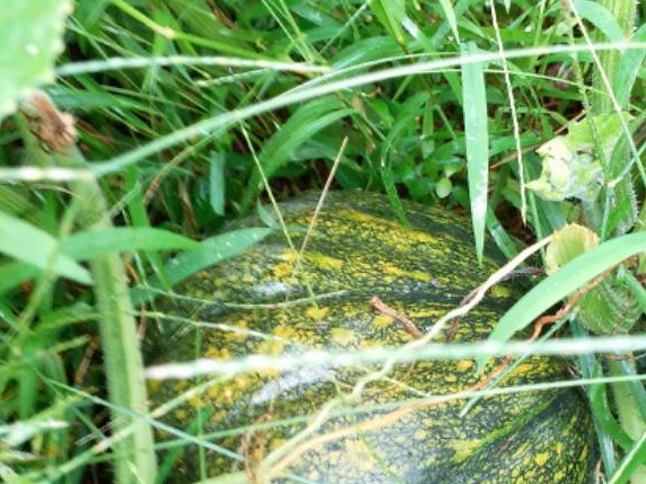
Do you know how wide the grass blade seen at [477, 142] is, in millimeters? Probably around 8 millimeters.
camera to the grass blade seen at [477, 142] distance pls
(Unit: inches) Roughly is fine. Roughly 25 inches from the viewpoint.
